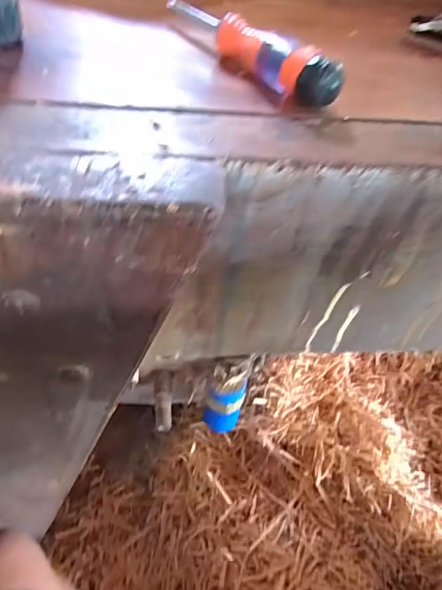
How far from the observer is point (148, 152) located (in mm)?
224

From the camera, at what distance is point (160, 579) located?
598mm

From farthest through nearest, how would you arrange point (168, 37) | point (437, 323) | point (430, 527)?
point (430, 527) → point (437, 323) → point (168, 37)

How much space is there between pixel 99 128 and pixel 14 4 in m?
0.135

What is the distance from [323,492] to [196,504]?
0.197 m

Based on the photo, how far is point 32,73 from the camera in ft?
0.868

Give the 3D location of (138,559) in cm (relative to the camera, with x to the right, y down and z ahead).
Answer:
(-12.4, 39.6, 60.9)

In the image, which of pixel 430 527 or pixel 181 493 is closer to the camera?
pixel 430 527

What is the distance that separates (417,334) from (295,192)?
21.9cm

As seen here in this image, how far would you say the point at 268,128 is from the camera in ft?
0.824

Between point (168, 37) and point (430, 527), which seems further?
point (430, 527)

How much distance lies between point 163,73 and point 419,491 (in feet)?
2.106

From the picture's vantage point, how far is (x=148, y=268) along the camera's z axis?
221 millimetres

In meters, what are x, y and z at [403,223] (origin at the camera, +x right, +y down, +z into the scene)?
(0.124, -0.049, 0.276)

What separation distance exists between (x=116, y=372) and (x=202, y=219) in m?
0.143

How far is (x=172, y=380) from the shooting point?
1.788 ft

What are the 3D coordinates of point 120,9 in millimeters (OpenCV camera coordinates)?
(-95, -268, 382)

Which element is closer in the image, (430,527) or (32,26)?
(32,26)

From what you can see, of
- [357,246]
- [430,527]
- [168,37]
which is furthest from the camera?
[430,527]

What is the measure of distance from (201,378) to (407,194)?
355 millimetres

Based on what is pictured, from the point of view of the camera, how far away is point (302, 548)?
555 mm

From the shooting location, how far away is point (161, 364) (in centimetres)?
52.4

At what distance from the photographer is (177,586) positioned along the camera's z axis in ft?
1.947
